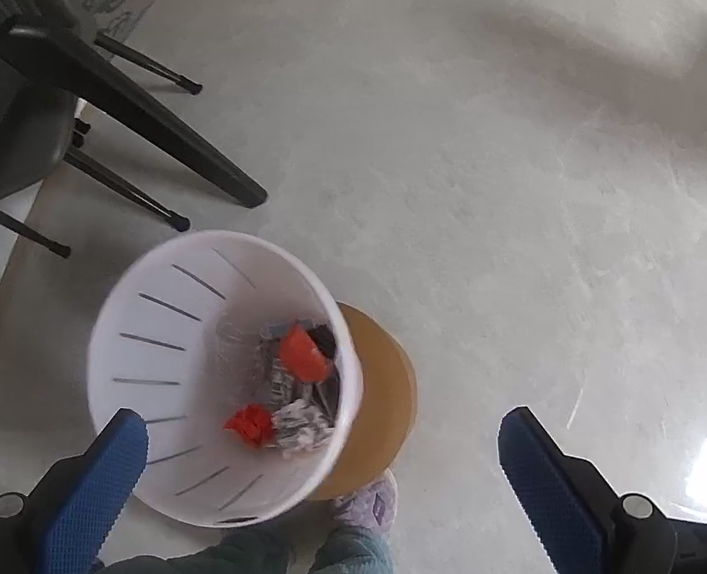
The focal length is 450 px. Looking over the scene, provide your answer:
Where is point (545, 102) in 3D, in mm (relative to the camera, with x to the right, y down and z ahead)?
(434, -409, 870)

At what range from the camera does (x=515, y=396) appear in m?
0.76

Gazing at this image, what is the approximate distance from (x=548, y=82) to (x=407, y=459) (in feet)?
2.83

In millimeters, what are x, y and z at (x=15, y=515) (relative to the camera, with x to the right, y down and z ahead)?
(-65, 45, 59)

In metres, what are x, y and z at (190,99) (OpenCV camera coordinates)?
(-0.439, -0.514, 1.086)

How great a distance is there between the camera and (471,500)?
0.73 m

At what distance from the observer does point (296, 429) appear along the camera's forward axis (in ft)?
1.63

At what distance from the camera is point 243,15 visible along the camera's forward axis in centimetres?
112.6

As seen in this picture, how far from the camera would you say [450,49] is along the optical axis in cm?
94.8

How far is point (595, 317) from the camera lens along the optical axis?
29.79 inches

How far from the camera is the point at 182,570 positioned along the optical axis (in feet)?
1.60

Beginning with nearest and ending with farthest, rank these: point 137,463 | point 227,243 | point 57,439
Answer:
point 137,463, point 227,243, point 57,439

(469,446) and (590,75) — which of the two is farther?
(590,75)

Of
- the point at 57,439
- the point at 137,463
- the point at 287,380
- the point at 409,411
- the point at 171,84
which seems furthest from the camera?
the point at 171,84

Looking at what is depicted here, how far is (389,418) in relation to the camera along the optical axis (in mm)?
596

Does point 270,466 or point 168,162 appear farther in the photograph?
point 168,162

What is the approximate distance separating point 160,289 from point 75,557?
36.9cm

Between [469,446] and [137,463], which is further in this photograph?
[469,446]

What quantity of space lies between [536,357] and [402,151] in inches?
19.58

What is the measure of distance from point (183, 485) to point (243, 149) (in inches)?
32.58

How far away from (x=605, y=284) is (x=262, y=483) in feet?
2.33

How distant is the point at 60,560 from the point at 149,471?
13.41 inches

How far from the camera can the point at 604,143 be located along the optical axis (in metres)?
0.82
